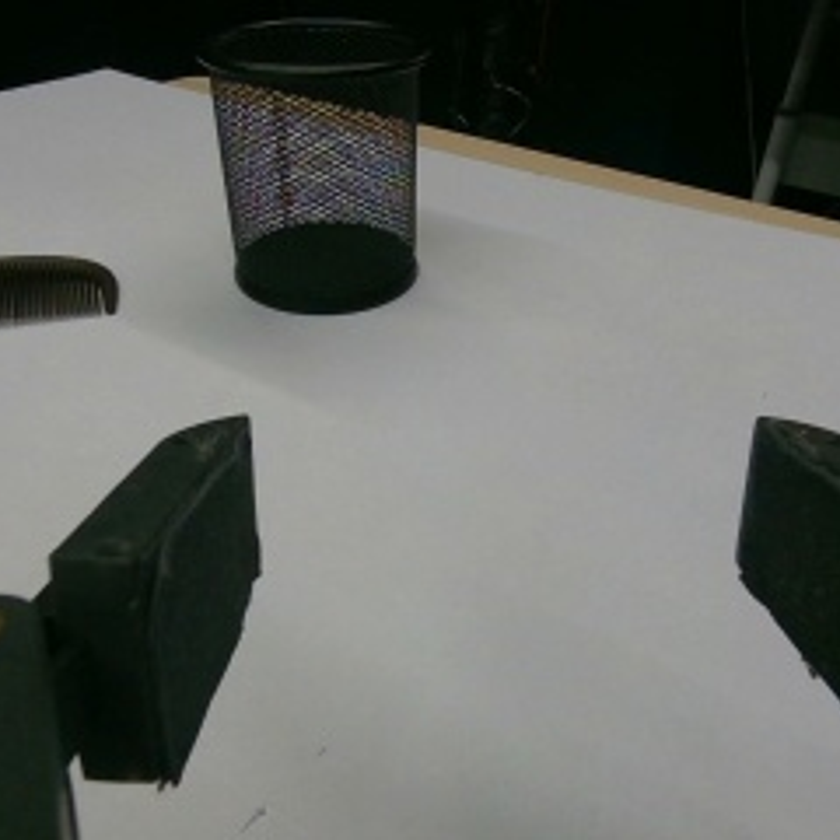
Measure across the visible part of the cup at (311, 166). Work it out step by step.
Actual span ≈ 7.6 cm
Edges: (222, 166), (414, 166)
Span in pixels = 414 - 222 = 192 px
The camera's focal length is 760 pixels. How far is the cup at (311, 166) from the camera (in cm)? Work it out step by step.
Depth = focal length × actual span / span in pixels = 760 × 7.6 / 192 = 30.1 cm
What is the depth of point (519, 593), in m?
0.205
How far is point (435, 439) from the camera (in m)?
0.257
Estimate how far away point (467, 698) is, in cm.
18.0
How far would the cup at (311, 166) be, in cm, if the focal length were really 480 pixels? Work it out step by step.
Depth = focal length × actual span / span in pixels = 480 × 7.6 / 192 = 19.0 cm
